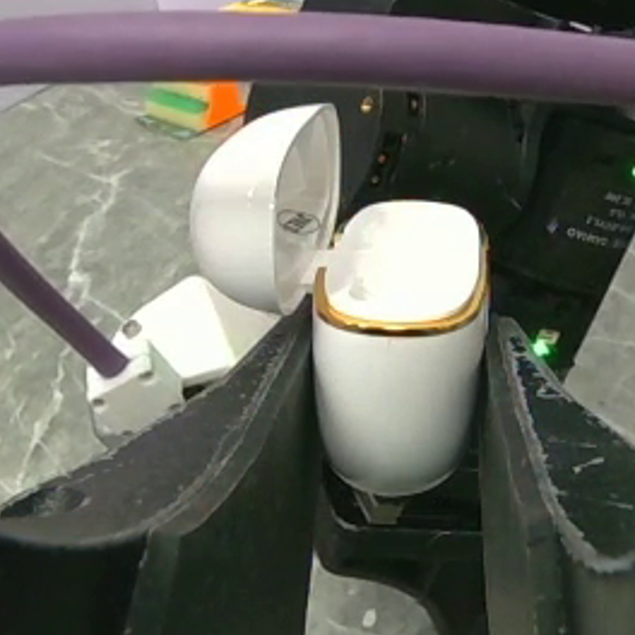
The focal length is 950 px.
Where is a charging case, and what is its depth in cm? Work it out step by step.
Location: (398, 287)
Opposite edges: (252, 121), (468, 437)
Apparent size = √((468 - 252)² + (437 - 121)²) = 383 px
Actual size ≈ 5.3 cm
Distance = focal length × actual size / apparent size = 950 × 5.3 / 383 = 13.1 cm
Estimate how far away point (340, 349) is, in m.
0.115
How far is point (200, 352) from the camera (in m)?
0.256
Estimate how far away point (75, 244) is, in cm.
64.1
